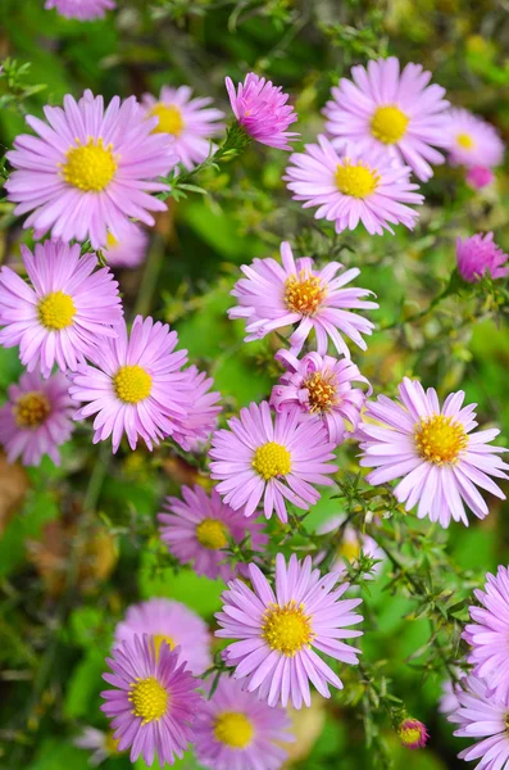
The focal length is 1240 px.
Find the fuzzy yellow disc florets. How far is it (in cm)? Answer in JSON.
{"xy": [440, 439], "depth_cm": 26.9}
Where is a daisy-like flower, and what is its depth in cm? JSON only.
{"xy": [287, 630], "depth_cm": 26.6}
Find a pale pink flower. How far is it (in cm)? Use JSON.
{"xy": [301, 302], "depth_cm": 28.1}
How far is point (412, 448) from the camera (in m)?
0.27
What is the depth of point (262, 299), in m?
0.28
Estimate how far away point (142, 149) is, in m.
0.27
